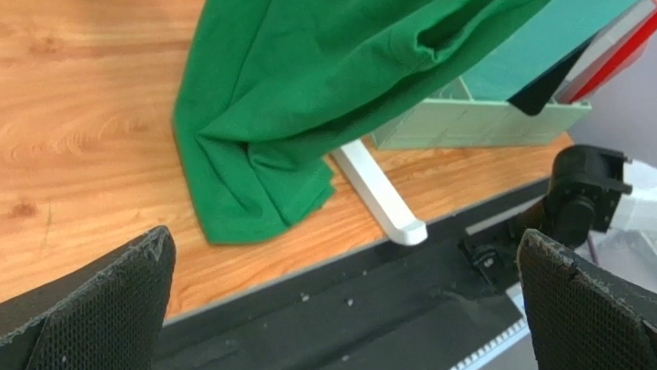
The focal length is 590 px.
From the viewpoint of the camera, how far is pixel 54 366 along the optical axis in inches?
3.52

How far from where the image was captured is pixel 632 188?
561mm

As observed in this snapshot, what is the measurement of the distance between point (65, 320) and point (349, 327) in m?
0.449

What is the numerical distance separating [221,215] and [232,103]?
0.108 m

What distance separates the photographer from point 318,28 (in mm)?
492

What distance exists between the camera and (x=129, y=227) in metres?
0.482

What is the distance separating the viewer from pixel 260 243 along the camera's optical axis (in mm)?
532

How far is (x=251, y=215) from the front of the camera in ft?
1.710

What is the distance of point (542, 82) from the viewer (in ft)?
2.162

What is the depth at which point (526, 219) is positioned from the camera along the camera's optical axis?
2.205 ft

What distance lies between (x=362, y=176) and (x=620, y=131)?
1.654ft

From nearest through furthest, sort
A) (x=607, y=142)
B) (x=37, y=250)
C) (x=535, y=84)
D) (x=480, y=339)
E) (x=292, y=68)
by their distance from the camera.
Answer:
(x=37, y=250)
(x=292, y=68)
(x=480, y=339)
(x=535, y=84)
(x=607, y=142)

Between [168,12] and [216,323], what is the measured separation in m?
0.343

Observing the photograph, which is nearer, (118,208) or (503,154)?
(118,208)

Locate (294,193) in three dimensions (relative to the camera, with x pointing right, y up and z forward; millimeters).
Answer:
(-31, -7, 547)

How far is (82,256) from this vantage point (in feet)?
1.480

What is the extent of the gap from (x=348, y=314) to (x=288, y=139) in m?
0.165

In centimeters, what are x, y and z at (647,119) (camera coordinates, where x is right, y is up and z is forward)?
(47.5, 9.7, 85.6)

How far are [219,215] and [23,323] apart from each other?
16.79 inches

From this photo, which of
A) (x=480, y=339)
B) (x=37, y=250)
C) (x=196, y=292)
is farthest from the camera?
(x=480, y=339)

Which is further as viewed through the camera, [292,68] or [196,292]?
[292,68]

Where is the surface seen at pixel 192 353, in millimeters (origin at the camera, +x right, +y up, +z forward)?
(-101, -125, 449)
